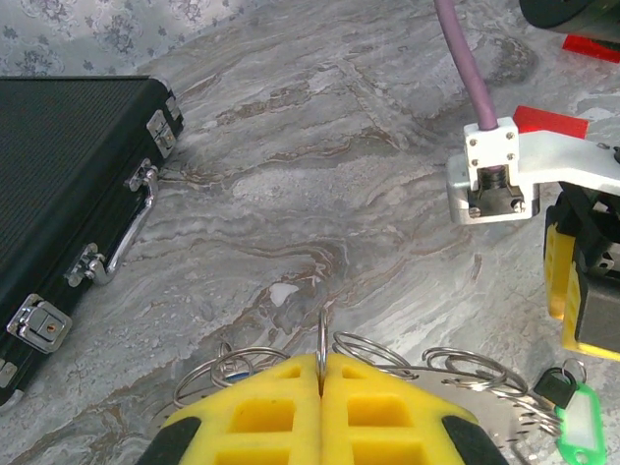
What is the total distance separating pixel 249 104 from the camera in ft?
1.467

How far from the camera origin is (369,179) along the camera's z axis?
13.98 inches

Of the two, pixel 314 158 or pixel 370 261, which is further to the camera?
pixel 314 158

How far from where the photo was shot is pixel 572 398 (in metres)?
0.225

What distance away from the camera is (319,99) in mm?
440

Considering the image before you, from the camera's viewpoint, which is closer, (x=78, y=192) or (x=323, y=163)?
(x=78, y=192)

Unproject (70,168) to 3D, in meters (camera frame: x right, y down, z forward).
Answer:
(-0.185, -0.049, 0.296)

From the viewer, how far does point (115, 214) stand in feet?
1.034

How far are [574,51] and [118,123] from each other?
511mm

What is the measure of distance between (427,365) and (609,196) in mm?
141

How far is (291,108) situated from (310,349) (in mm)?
279

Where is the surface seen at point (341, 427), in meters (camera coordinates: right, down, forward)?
(0.005, 0.031, 0.061)

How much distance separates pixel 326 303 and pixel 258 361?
62 mm

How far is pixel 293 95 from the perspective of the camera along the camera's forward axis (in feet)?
1.473

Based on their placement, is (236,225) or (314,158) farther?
(314,158)

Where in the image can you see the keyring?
(321, 335)

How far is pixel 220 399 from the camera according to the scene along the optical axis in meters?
0.070

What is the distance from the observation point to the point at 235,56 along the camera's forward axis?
52.0 centimetres

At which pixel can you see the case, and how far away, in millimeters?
[63,193], 279 millimeters
